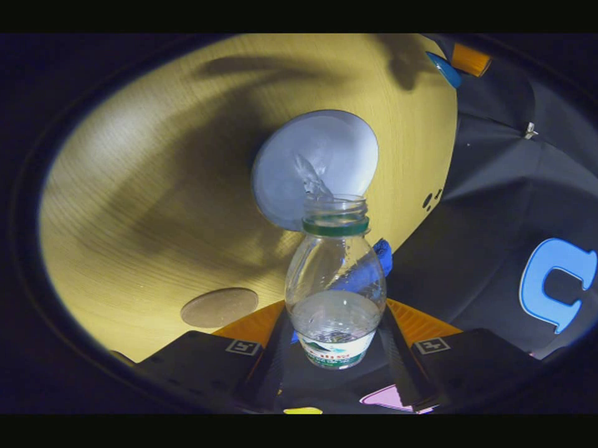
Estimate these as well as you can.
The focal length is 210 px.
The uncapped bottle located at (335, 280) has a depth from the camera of 10 cm.
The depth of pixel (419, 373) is 5 cm.
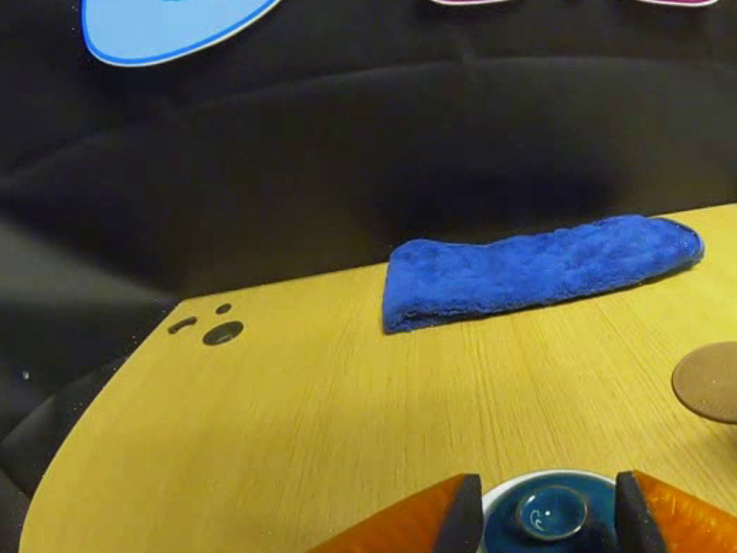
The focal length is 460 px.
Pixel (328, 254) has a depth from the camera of 57 cm.
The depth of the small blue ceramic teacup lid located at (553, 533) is 12 cm.
